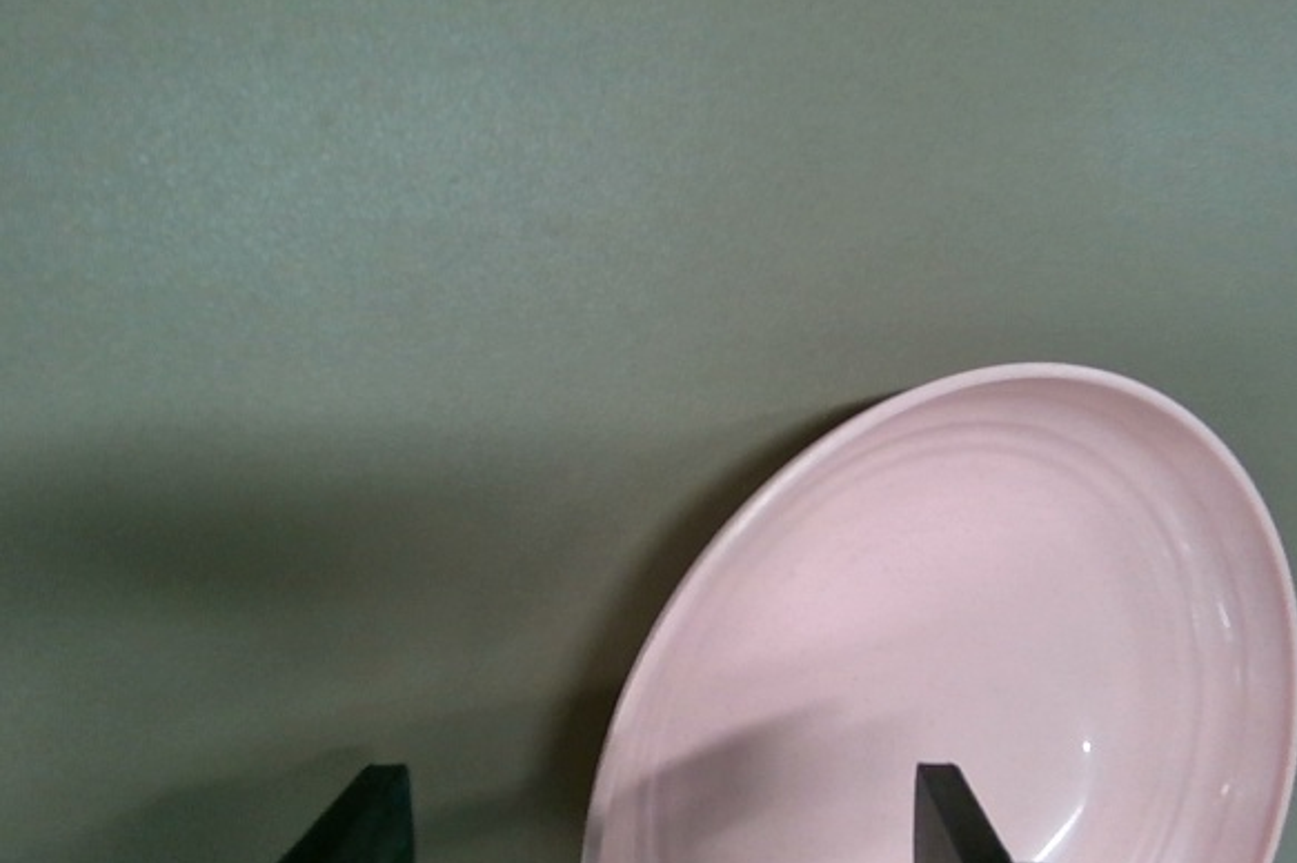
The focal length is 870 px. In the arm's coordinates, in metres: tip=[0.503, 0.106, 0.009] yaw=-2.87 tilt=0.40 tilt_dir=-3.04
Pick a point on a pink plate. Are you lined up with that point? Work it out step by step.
Pink plate: at (1015, 577)
Going straight down, the gripper lands at: (648, 761)
Error right in the picture ≈ 0.098 m
Error up in the picture ≈ 0.024 m
Picture right, in the arm's axes = (cos(yaw), sin(yaw)) = (cos(-2.87), sin(-2.87)) = (-0.963, -0.268)
Picture up, in the arm's axes = (-sin(yaw), cos(yaw)) = (0.268, -0.963)
Move = error right · picture right + error up · picture up = 0.098 · (-0.963, -0.268) + 0.024 · (0.268, -0.963) = (-0.088, -0.049) m
Target = tip + move = (0.503, 0.106) + (-0.088, -0.049) = (0.415, 0.057) m
Distance to move = √((-0.088)² + (-0.049)²) = 0.101 m
Lined up (within 0.02 m)? 0.101 ≥ 0.02, so no
